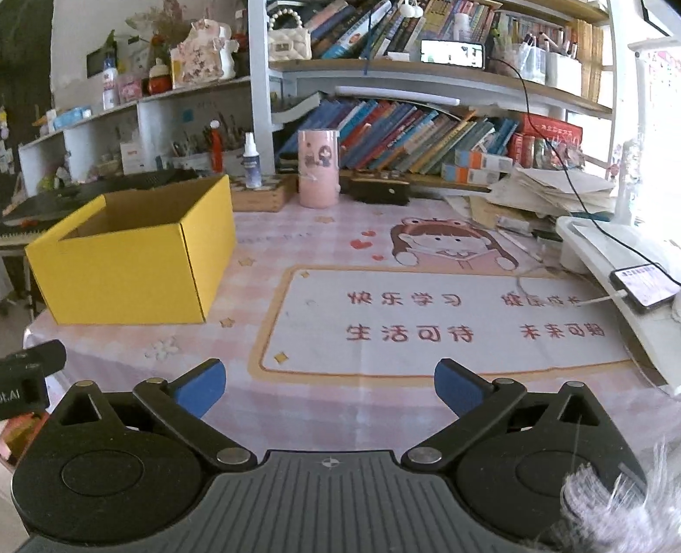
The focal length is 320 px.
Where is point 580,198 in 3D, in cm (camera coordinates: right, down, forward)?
(47.0, -15.5, 49.5)

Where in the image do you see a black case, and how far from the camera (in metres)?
(380, 190), 0.676 metres

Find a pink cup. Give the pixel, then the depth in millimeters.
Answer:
(318, 169), 621 millimeters

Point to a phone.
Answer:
(642,286)

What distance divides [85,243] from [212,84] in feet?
2.039

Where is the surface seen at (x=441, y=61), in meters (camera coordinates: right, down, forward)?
(0.238, -0.498, 0.609)

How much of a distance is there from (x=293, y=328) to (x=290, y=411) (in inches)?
4.15

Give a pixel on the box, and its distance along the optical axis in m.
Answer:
(131, 268), 0.287 m

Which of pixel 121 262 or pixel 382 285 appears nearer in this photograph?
pixel 121 262

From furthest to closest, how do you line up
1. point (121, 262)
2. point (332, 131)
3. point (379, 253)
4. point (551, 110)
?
1. point (551, 110)
2. point (332, 131)
3. point (379, 253)
4. point (121, 262)

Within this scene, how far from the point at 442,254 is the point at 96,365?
488 millimetres

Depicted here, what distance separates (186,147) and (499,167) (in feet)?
2.984

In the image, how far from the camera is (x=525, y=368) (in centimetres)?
27.3

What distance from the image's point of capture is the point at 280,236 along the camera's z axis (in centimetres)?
53.4

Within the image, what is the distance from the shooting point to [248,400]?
0.818 feet

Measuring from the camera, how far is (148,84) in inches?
28.26

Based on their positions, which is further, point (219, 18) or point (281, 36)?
point (219, 18)

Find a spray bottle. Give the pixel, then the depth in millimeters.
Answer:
(252,160), 613 millimeters

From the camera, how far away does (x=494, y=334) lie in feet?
1.047

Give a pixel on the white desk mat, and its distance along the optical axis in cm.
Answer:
(440, 321), 34.0 cm

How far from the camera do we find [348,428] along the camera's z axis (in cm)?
22.9

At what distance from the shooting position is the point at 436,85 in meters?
0.751

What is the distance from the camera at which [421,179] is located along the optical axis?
0.752 metres
